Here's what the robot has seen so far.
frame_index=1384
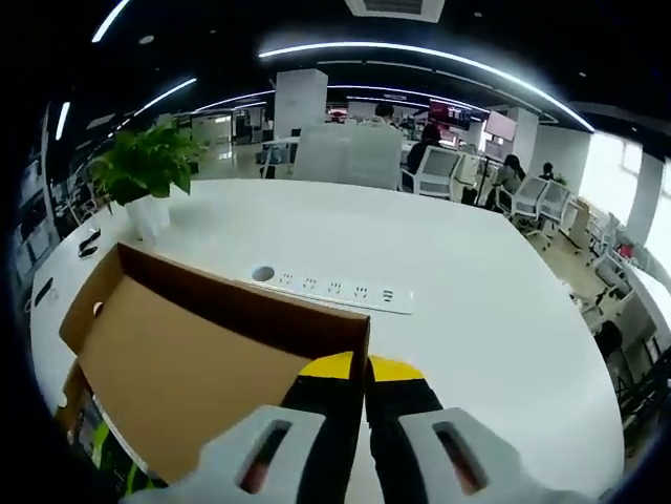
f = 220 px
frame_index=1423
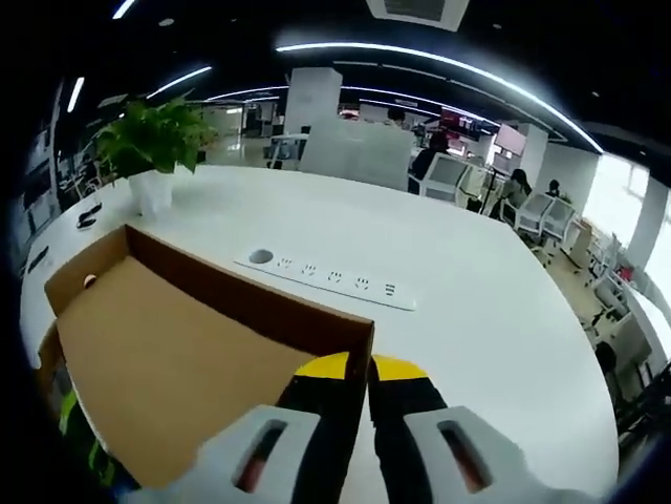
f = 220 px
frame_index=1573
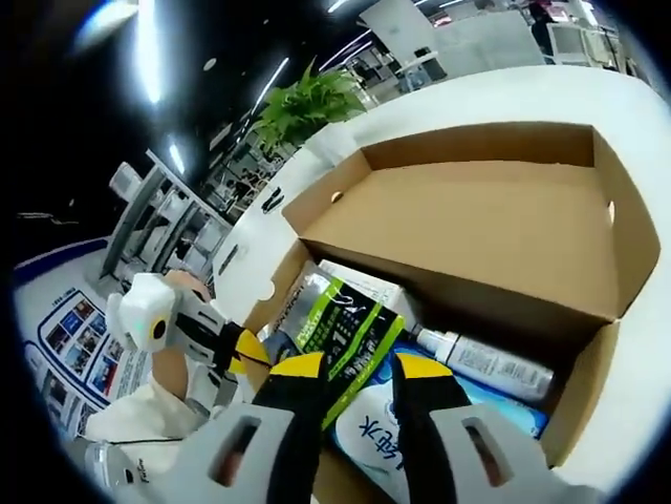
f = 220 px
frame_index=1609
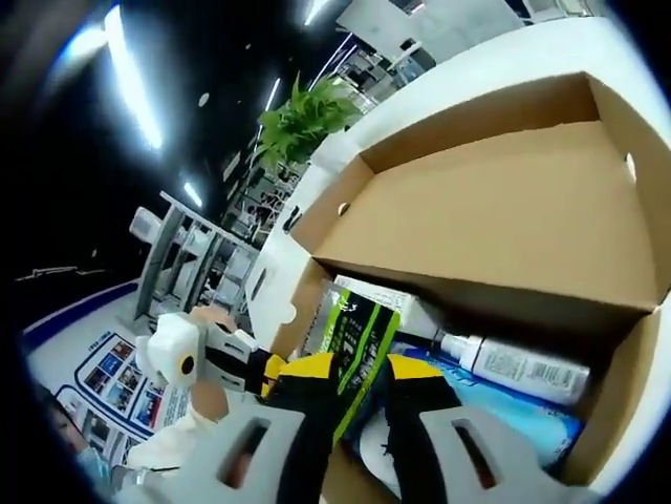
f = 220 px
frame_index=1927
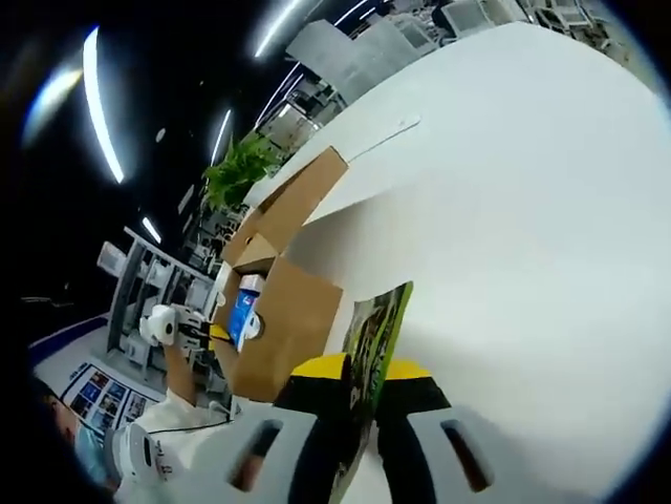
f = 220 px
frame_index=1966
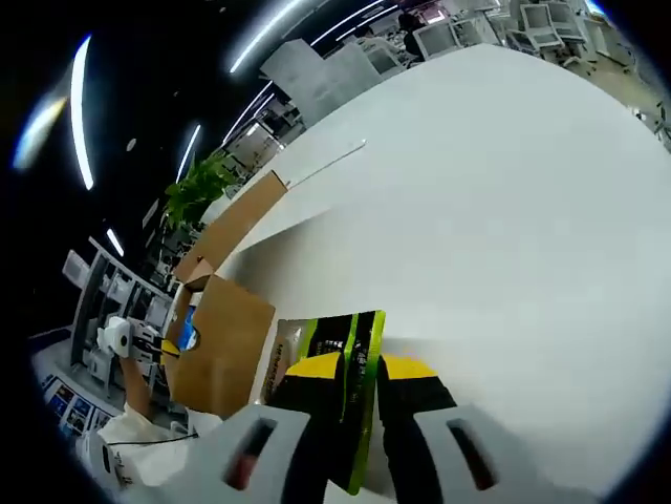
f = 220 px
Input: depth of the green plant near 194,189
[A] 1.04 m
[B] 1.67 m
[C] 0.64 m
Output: C
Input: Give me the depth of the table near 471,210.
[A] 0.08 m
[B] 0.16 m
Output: B
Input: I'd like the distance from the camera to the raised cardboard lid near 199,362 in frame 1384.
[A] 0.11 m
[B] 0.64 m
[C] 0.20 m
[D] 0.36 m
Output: A
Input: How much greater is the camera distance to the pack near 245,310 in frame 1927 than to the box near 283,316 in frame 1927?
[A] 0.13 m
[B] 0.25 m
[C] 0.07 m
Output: A
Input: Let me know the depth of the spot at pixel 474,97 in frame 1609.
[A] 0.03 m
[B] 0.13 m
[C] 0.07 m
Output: B
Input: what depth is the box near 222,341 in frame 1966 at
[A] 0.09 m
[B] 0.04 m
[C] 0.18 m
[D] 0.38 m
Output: C
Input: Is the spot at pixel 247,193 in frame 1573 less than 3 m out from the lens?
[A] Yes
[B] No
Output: B
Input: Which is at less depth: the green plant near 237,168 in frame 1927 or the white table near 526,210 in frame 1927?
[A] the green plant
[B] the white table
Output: B
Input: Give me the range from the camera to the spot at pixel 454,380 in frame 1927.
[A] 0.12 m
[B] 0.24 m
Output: A
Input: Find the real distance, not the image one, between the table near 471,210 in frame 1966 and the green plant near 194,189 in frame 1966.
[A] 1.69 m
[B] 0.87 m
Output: B
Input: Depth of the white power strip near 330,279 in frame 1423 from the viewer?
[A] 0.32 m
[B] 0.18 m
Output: A
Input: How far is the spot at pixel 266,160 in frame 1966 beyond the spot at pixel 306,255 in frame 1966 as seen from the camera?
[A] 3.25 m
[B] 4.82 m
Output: B
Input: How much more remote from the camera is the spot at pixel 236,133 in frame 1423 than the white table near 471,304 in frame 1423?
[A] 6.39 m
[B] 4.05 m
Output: B
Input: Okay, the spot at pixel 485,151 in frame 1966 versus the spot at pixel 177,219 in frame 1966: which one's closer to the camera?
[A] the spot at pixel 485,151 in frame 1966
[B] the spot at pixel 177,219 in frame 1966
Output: A
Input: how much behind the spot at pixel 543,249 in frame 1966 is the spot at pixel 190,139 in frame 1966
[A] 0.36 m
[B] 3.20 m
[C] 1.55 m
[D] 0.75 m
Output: B
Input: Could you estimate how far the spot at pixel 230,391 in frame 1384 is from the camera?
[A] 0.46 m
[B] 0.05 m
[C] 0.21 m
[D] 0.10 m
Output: D
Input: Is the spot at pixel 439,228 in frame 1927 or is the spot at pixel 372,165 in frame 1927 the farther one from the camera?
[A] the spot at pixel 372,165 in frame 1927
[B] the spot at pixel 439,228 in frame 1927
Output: A
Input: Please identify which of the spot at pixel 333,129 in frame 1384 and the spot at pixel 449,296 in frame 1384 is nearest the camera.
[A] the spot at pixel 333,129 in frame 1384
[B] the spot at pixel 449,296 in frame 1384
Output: B
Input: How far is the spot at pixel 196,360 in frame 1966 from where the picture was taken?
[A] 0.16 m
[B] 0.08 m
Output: A
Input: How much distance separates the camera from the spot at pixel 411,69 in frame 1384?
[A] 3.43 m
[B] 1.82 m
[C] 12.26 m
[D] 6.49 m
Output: A
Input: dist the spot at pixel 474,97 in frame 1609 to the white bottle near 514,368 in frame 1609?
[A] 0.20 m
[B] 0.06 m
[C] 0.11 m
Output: A
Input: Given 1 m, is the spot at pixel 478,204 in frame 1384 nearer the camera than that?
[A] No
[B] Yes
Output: A
